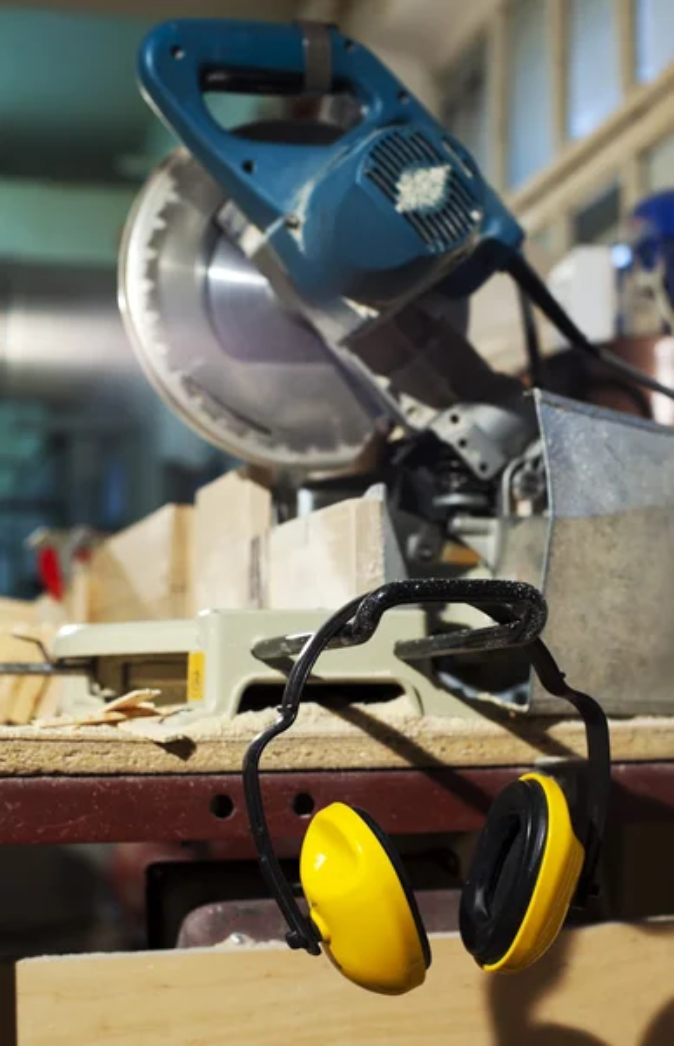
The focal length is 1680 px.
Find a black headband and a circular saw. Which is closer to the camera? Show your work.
Black headband: at (502, 635), depth ≈ 85.7 cm
Circular saw: at (300, 246), depth ≈ 115.8 cm
Compare the depths: 85.7 < 115.8
Closer to the camera: black headband
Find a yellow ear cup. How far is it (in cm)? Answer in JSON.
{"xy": [521, 876], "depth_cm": 83.2}
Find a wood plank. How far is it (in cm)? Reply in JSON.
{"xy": [230, 543], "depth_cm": 136.2}
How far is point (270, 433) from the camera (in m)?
1.257
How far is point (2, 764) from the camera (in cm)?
94.0
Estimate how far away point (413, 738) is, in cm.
100.2
